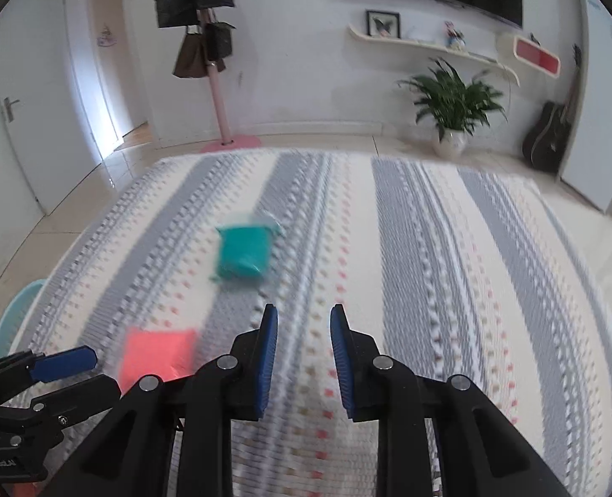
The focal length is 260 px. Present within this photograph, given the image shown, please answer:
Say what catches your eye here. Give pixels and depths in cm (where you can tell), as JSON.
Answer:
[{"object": "pink coat stand", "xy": [218, 83], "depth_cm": 107.5}, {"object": "light blue trash basket", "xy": [13, 314]}, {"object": "guitar", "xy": [549, 137]}, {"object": "pink packet", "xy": [157, 352], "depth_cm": 13.0}, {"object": "potted plant", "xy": [453, 100], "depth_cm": 88.1}, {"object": "teal packet", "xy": [243, 252], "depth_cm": 18.8}]

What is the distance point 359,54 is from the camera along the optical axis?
1068 mm

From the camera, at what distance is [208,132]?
4.916 ft

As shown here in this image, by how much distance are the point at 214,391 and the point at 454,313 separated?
165 millimetres

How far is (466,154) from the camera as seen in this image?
48.13 inches

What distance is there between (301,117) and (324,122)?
13.3cm

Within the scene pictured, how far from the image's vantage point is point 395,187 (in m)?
0.27

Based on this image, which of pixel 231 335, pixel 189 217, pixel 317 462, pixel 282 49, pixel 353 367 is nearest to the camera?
pixel 353 367

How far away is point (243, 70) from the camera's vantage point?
119.9cm

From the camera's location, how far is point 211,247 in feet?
0.74

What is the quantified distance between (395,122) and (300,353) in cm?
150.1

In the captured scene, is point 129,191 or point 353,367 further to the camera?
point 129,191

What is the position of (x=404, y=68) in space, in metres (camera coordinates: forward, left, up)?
(1.077, -0.529, 0.964)

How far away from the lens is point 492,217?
232 millimetres

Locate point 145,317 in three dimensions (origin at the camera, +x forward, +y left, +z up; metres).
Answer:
(0.174, 0.128, -0.055)

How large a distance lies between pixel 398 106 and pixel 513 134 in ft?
2.69

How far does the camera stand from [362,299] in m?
0.18
